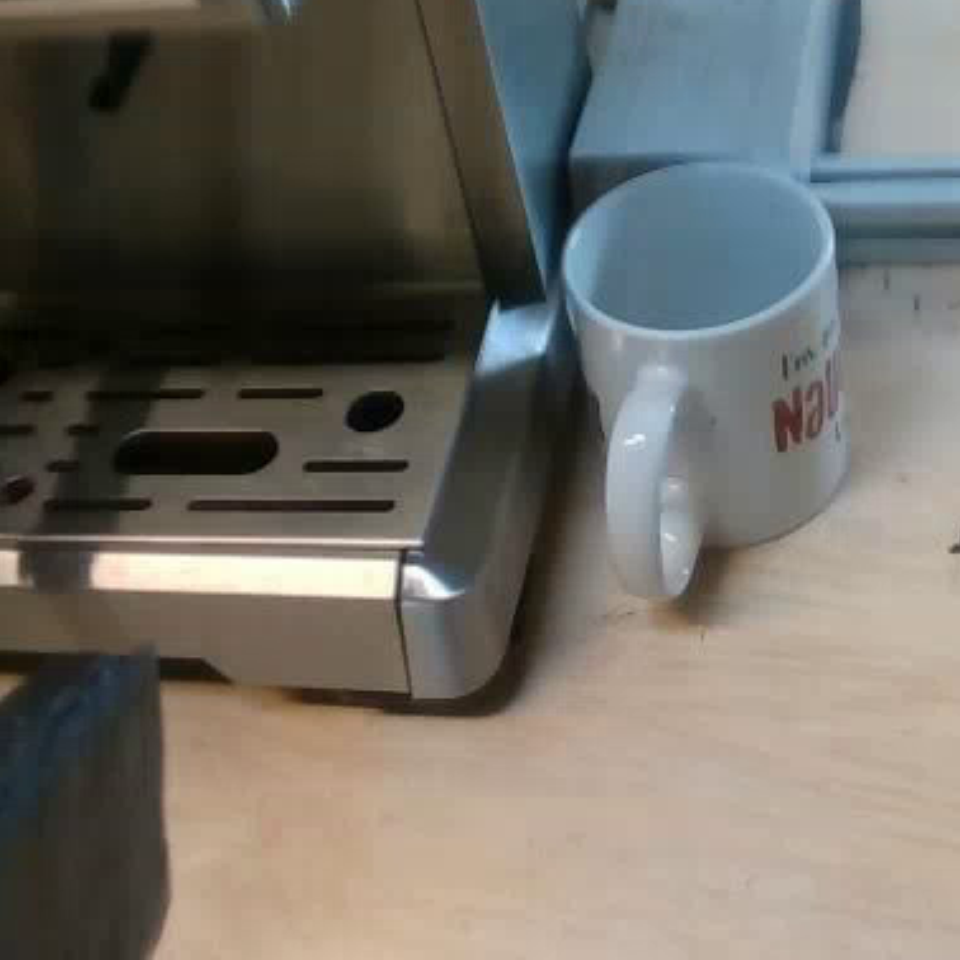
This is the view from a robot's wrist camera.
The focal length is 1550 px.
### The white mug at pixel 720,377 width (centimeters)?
Approximately 7.5 centimeters

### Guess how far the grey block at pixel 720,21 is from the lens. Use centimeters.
Approximately 58.1 centimeters

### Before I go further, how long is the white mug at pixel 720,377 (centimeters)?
Approximately 12.1 centimeters

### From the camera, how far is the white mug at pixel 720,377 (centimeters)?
Approximately 44.0 centimeters

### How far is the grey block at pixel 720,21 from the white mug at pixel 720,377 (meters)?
Approximately 0.194 meters

